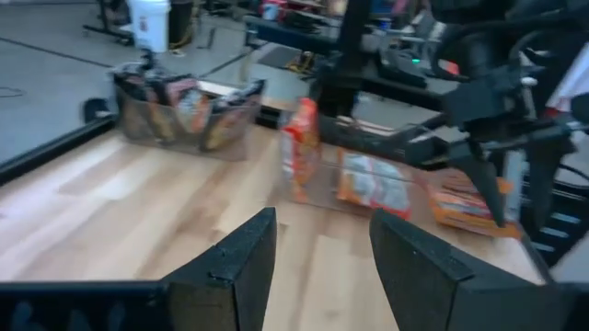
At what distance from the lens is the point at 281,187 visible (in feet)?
1.568

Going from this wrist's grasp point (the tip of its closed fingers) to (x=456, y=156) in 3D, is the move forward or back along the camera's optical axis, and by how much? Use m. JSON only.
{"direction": "forward", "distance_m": 0.193}

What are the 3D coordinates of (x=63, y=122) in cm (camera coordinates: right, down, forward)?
(-159.6, -31.2, 201.7)

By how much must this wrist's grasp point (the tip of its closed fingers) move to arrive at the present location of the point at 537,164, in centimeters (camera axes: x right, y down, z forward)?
(20.7, -2.3, 15.7)

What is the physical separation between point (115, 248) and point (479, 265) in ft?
1.197

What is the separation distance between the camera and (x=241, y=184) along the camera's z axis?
0.466 m

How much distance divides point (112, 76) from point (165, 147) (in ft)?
0.435

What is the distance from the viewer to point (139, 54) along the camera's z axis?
3487mm

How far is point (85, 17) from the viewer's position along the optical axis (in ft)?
14.347

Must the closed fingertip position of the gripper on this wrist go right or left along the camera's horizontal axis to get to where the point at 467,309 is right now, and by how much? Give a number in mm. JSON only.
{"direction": "right", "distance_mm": 21}

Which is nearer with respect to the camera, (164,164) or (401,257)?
(401,257)

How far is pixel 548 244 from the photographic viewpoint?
0.628 m

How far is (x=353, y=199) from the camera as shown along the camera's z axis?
44.3 centimetres

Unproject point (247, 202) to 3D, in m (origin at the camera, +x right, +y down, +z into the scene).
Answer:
(-0.072, 0.050, 0.433)

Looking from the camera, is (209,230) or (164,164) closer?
(209,230)

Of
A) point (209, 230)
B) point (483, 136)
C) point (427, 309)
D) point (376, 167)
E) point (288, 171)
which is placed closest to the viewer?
point (427, 309)

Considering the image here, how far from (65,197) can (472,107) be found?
478 mm

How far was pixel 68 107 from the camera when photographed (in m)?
2.191

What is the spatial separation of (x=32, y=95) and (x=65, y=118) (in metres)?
0.482

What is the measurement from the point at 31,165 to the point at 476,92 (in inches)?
21.63

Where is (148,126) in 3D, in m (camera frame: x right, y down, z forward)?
(-0.247, -0.070, 0.492)

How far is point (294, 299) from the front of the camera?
12.48 inches

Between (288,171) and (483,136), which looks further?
(288,171)

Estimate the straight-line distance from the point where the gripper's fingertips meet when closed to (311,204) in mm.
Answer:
346

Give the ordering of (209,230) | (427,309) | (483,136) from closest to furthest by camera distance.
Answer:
(427,309), (483,136), (209,230)

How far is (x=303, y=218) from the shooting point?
427 mm

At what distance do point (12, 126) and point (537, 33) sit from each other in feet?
8.481
